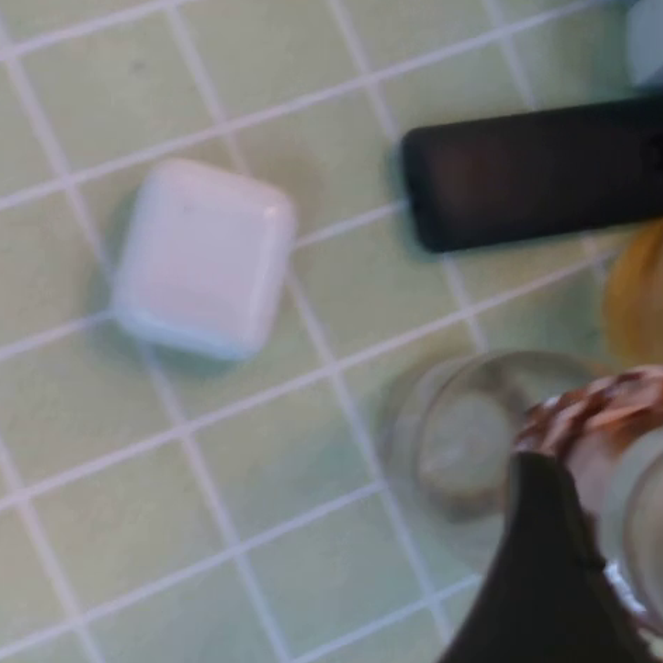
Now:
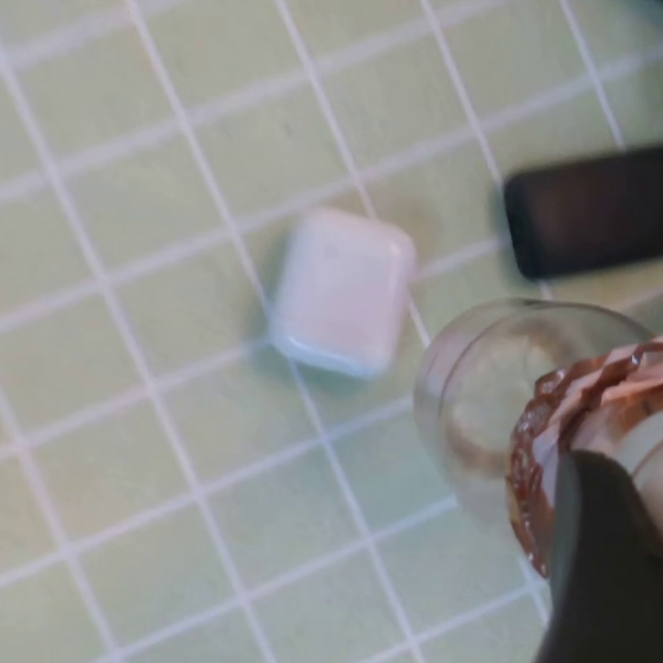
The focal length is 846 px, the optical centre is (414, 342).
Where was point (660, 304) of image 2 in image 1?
[573, 284]
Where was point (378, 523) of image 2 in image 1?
[249, 529]
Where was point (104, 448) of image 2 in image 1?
out of view
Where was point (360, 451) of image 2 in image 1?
[226, 448]
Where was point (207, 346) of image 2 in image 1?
[35, 319]
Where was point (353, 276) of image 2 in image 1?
[220, 238]
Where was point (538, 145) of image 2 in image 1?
[442, 98]
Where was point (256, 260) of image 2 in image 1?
[100, 216]
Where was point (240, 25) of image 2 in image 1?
out of view
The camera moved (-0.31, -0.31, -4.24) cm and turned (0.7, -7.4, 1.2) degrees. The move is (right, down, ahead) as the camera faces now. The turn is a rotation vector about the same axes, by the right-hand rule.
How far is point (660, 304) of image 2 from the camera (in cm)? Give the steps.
Match in image 1: (573, 284)
Lens distortion: small
Without the rotation = (573, 284) rotated by (-0.7, 7.4, -1.2) degrees = (688, 288)
Shift in x = 688 - 660 = 28 px
Pixels from centre = 688 - 414 = 274 px
Depth = (focal length * move right - pixels from centre * move ahead) / shift = (846 * (-0.31) - 274 * (-4.24)) / 28 = (-262.26 - (-1161.76)) / 28 = 899.5 / 28 = 32.1 cm
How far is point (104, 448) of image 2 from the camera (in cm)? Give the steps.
Match in image 1: out of view, so can't triangulate
Depth: about 29.7 cm
